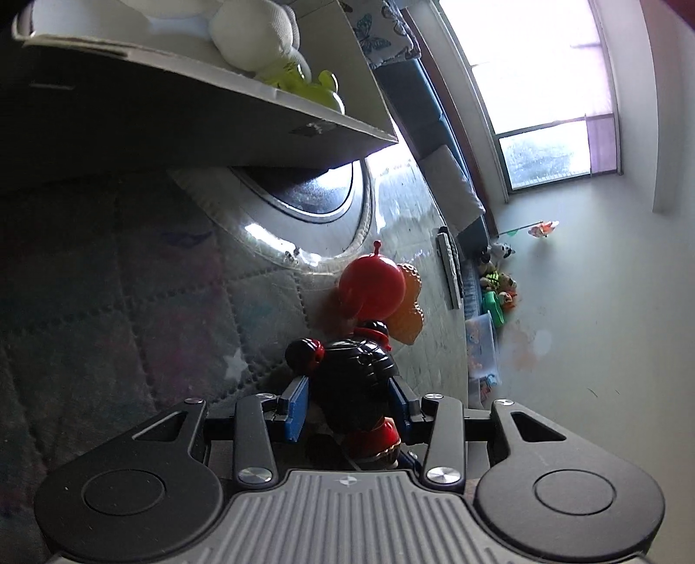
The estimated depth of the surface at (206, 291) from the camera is 14.2 cm.
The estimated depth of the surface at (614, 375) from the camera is 155.4 cm.
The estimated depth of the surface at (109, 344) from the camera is 9.6 cm.
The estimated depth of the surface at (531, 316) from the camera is 211.8 cm.
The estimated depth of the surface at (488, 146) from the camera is 242.9 cm.
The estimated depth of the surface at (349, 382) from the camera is 14.6 cm.
